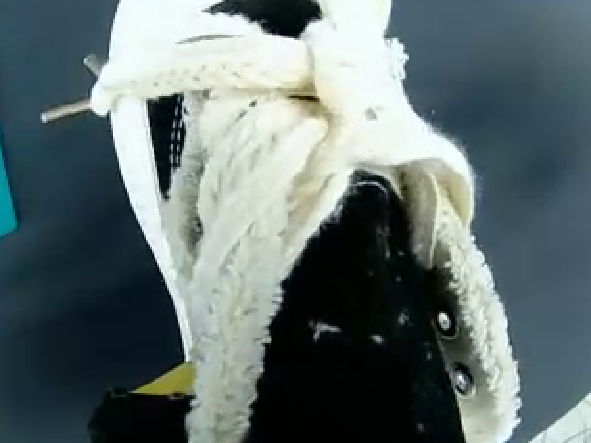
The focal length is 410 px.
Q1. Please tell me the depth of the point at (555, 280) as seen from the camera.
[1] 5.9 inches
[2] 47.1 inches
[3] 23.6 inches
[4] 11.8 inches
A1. 4

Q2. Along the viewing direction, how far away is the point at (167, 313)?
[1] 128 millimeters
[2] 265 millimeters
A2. 2

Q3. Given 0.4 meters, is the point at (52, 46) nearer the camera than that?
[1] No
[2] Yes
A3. 2

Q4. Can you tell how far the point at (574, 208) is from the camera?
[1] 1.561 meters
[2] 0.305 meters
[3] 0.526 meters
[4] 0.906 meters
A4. 2

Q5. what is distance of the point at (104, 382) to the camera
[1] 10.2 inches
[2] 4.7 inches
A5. 1

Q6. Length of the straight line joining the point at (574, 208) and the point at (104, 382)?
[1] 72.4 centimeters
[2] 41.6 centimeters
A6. 2

